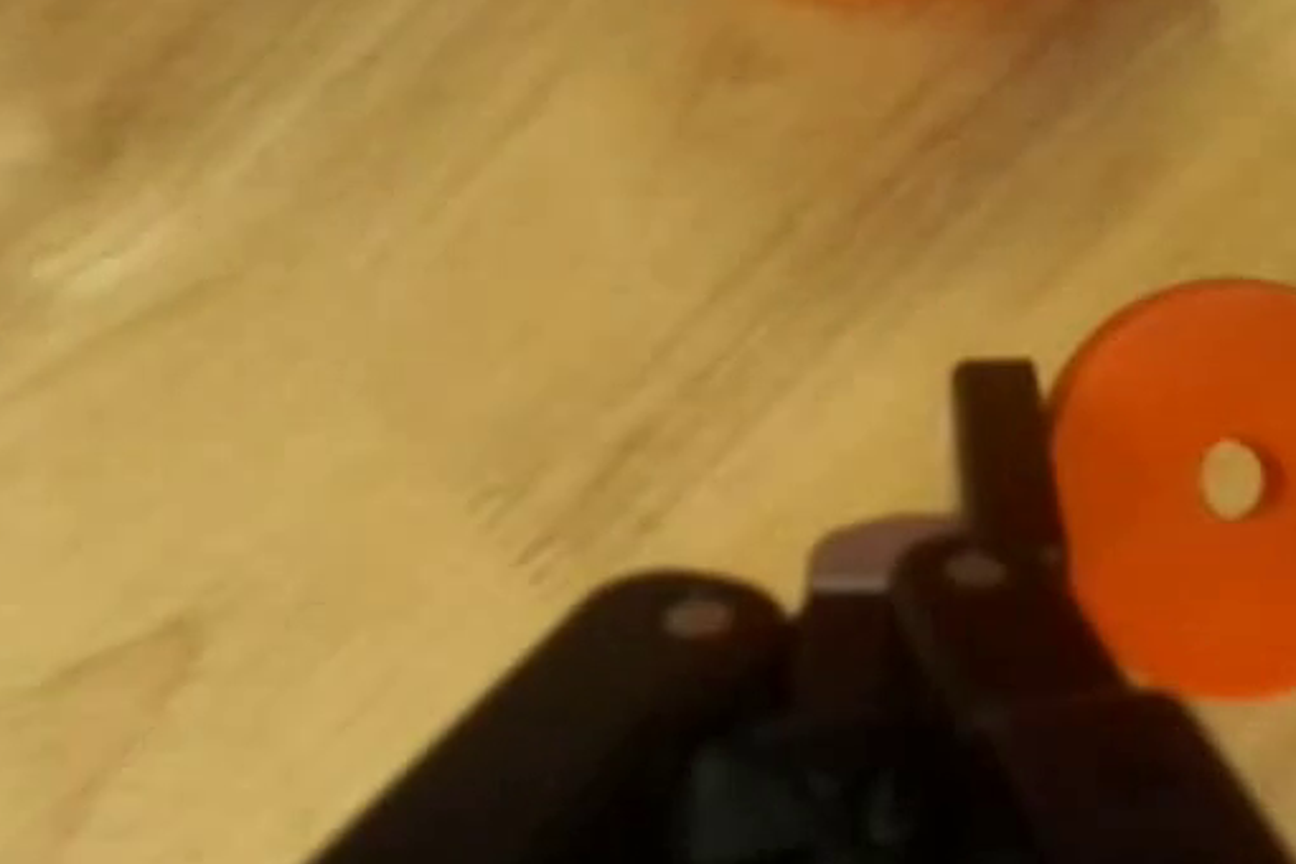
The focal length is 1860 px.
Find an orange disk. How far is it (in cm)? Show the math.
Pixel: (1238, 598)
Opposite edges: (1218, 280), (1284, 688)
Size in pixels = sqrt((1284 - 1218)**2 + (688 - 280)**2) = 413 px
Physical size ~ 3.7 cm
Distance from the camera = focal length * physical size / size in pixels = 1860 * 3.7 / 413 = 16.7 cm
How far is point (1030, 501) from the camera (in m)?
0.138
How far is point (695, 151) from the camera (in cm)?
26.0
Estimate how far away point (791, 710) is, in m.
0.119
